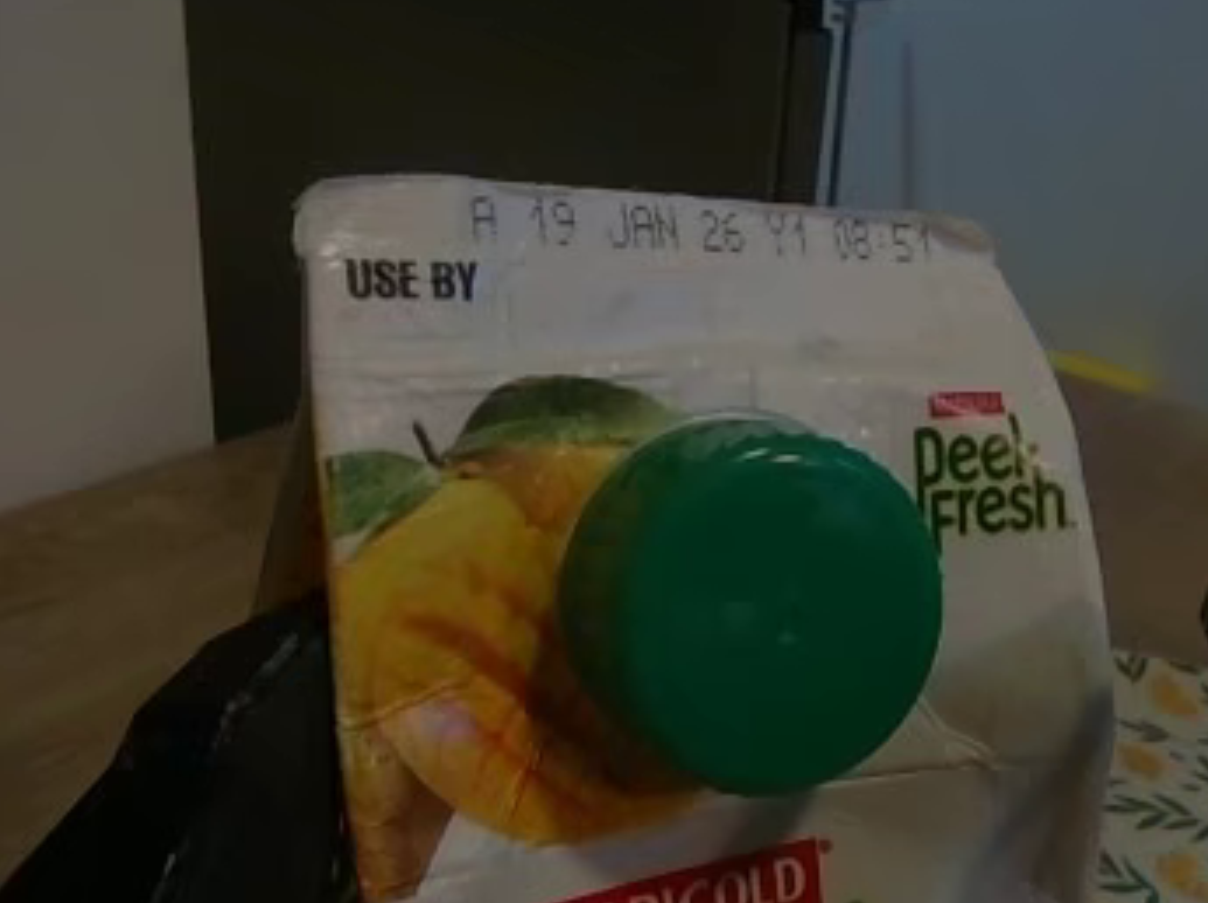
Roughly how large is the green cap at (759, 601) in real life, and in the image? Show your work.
Physical size ≈ 2.7 cm
Endpoints: (606, 477), (902, 718)
Size in pixels = √((902 − 606)² + (718 − 477)²) = 382 px
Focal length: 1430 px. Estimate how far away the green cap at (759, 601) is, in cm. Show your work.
Distance from the camera = focal length × physical size ÷ size in pixels = 1430 × 2.7 ÷ 382 = 10.1 cm
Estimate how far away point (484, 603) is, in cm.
9.8
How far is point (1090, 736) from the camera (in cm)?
12.2
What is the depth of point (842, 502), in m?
0.096
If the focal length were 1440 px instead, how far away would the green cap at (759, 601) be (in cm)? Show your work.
Distance from the camera = focal length × physical size ÷ size in pixels = 1440 × 2.7 ÷ 382 = 10.2 cm
